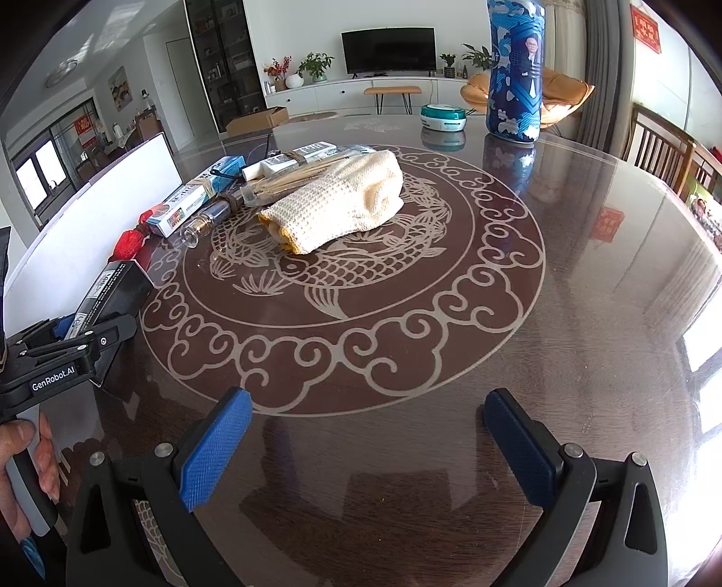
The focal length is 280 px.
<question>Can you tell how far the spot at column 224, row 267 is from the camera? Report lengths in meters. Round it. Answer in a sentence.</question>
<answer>The spot at column 224, row 267 is at a depth of 0.19 m.</answer>
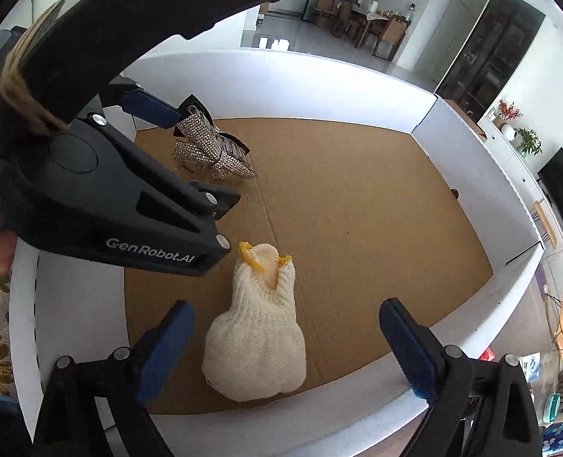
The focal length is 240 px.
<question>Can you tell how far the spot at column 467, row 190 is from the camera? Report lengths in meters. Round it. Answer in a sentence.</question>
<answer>The spot at column 467, row 190 is at a depth of 0.30 m.</answer>
